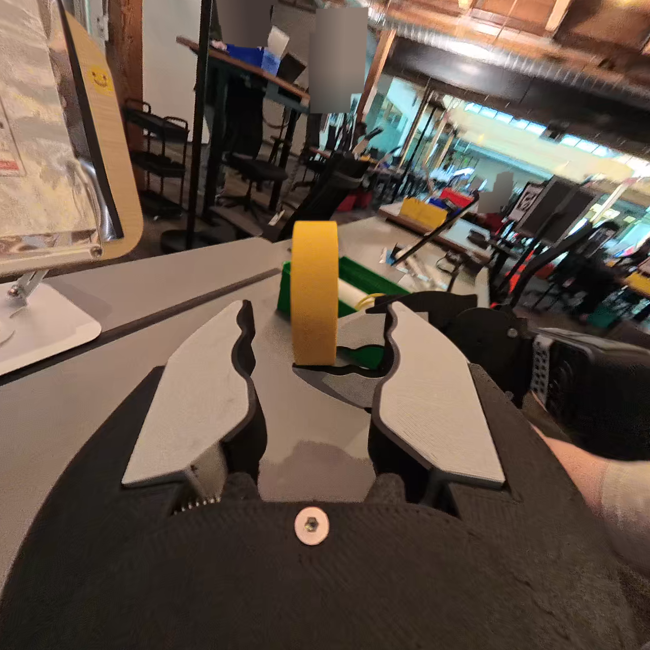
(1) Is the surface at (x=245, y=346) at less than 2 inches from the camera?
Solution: no
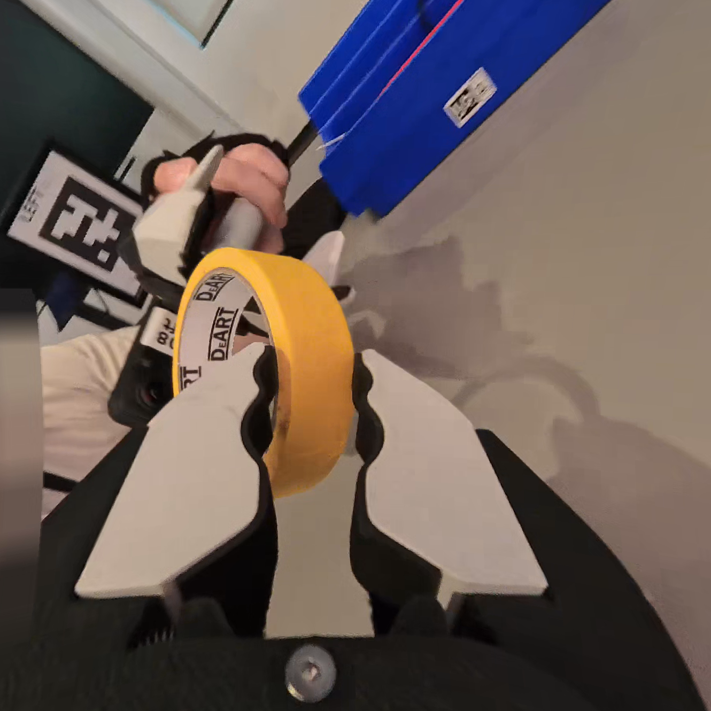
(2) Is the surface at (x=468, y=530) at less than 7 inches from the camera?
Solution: yes
